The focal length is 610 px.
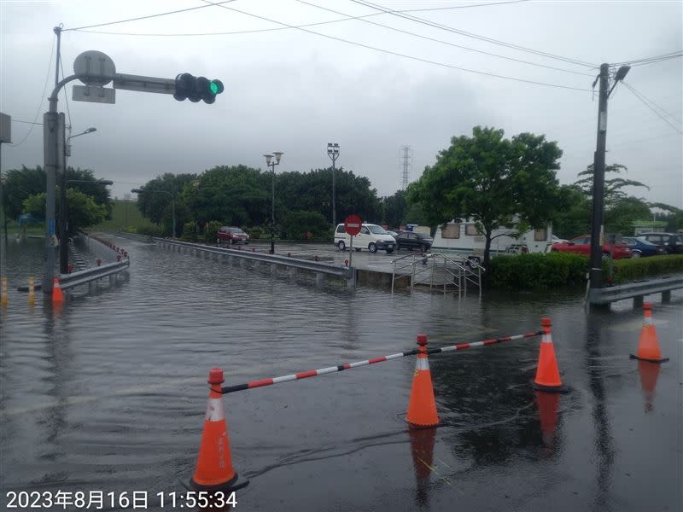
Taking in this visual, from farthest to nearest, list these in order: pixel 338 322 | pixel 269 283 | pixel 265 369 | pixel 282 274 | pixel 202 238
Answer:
pixel 202 238 > pixel 282 274 > pixel 269 283 > pixel 338 322 > pixel 265 369

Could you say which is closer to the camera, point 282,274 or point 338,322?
point 338,322

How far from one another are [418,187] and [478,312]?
689 centimetres

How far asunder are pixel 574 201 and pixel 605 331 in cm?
902

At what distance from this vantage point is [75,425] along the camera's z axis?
5.91m

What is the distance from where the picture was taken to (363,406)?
6758mm

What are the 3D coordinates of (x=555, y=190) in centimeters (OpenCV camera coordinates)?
(668, -204, 1911)

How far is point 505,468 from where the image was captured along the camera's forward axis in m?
5.10

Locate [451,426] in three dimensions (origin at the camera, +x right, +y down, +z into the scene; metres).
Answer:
(1.11, 1.72, 6.17)

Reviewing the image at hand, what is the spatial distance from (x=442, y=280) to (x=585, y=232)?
3090cm

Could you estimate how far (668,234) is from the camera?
129 ft

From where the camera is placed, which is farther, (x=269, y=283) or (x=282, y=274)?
(x=282, y=274)

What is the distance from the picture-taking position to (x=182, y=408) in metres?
6.54

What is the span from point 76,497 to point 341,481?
6.33 feet

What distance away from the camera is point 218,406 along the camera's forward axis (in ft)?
15.4

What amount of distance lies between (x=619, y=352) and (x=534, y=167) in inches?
387

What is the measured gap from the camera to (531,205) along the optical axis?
62.7 ft

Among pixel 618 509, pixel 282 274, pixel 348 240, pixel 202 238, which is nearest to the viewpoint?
pixel 618 509

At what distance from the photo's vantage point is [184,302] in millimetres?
15367

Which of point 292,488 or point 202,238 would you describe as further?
point 202,238

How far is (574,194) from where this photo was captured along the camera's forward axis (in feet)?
67.5

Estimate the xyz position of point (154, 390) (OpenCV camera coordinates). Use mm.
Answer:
(-2197, 1584, 7203)

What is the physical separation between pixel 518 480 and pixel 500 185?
15352 millimetres
